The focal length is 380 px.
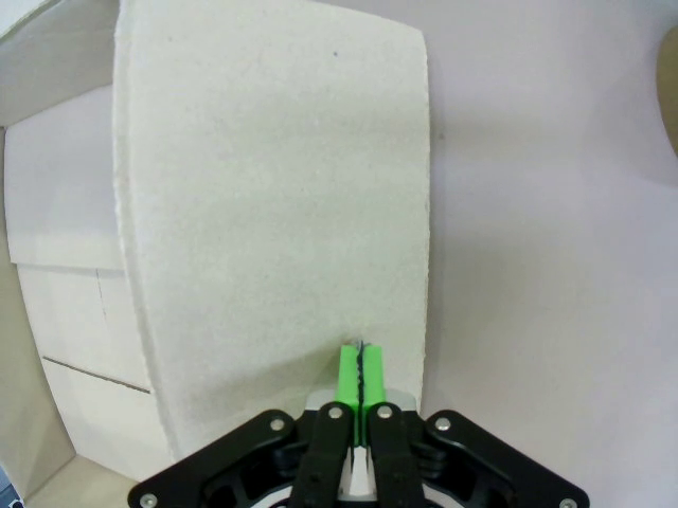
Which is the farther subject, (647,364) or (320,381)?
(647,364)

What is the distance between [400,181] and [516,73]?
0.277 feet

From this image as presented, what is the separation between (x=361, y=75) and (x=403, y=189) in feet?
0.170

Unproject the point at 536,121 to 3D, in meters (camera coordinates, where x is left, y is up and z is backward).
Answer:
(-0.097, 0.070, -0.159)

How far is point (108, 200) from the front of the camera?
0.703 ft

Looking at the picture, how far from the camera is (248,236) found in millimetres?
119

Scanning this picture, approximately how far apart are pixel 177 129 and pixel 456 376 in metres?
0.183

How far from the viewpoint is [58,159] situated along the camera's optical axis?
0.709 ft

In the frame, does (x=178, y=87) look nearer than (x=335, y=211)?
Yes

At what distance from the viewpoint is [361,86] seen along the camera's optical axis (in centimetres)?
13.6

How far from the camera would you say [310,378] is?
0.471ft

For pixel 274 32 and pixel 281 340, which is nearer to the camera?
pixel 274 32

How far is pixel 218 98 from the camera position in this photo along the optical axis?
0.105m

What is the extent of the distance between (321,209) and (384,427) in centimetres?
7.7

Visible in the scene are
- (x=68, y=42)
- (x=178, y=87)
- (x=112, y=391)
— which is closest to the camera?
(x=178, y=87)

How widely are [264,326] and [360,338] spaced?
45mm

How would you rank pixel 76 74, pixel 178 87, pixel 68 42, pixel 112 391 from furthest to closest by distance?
pixel 112 391 → pixel 76 74 → pixel 68 42 → pixel 178 87

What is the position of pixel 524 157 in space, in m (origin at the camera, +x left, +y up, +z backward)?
(-0.091, 0.052, -0.165)

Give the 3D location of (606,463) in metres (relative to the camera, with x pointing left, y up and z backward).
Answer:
(-0.191, -0.143, -0.193)

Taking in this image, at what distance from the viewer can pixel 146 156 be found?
3.92 inches

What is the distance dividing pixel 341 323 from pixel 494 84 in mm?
135

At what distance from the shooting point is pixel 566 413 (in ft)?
0.626

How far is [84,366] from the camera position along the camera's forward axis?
261 millimetres
